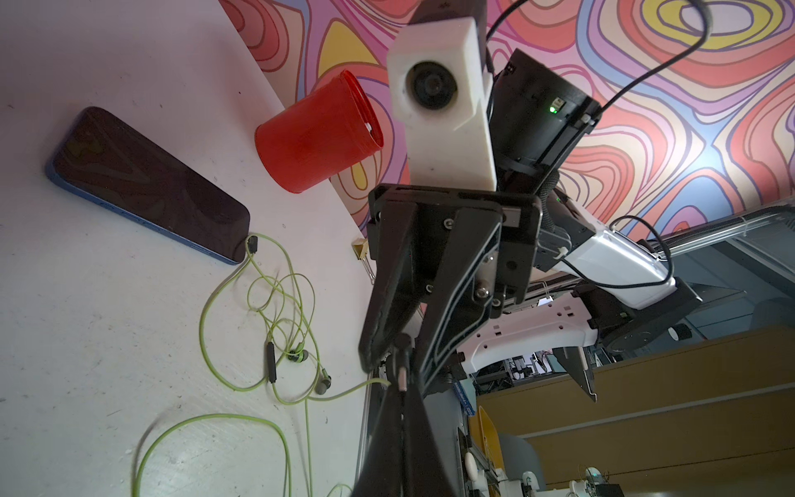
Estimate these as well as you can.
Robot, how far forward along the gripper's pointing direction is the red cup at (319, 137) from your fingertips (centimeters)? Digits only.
32.6
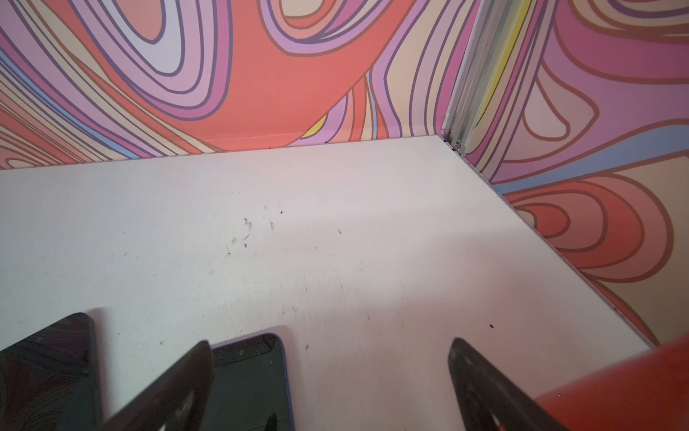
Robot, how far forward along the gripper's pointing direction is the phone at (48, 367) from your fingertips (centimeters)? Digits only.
3.9
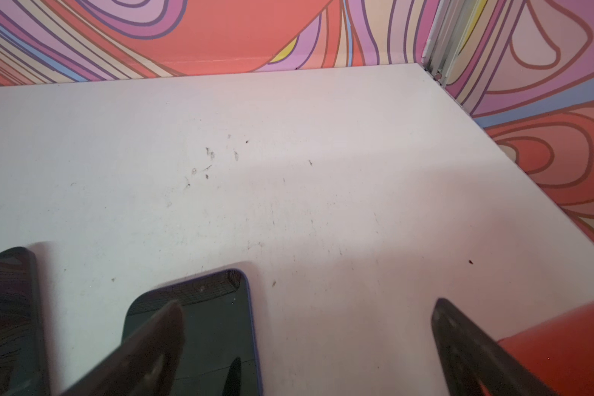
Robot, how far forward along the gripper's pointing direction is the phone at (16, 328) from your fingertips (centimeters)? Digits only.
2.9
